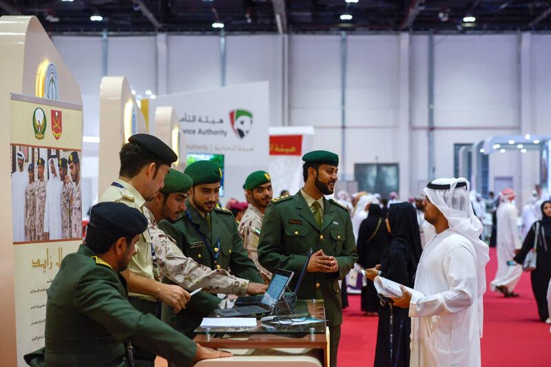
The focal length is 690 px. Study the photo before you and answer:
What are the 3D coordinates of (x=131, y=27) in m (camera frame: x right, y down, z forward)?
(-4.29, -4.63, 20.41)

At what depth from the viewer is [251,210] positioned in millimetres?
5168

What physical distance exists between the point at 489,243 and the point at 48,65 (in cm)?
1548

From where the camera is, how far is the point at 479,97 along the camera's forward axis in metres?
20.3

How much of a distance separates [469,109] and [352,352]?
50.6 ft

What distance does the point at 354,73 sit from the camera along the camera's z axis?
20391 millimetres

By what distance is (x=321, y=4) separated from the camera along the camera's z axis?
19609 millimetres

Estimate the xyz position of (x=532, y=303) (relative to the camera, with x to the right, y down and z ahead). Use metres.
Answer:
(3.47, 1.62, 9.27)

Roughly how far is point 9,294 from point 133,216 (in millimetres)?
1702

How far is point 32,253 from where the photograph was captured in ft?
12.2

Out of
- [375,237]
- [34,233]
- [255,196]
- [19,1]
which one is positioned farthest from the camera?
[19,1]

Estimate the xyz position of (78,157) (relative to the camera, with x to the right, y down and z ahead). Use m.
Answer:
(-1.23, -0.16, 4.29)

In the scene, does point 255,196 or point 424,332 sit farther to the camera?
point 255,196

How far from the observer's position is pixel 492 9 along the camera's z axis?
19.8 metres

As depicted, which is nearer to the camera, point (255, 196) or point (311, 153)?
point (311, 153)

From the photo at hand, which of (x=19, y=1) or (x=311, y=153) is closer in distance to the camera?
(x=311, y=153)

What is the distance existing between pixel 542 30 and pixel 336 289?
61.8ft

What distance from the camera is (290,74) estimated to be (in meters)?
20.3

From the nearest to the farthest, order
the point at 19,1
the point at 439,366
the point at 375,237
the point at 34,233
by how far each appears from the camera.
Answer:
the point at 439,366 → the point at 34,233 → the point at 375,237 → the point at 19,1

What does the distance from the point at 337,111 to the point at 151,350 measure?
1853cm

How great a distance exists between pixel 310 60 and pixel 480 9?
5.11 m

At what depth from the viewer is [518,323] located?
7762 millimetres

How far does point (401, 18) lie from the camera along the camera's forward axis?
65.6 feet
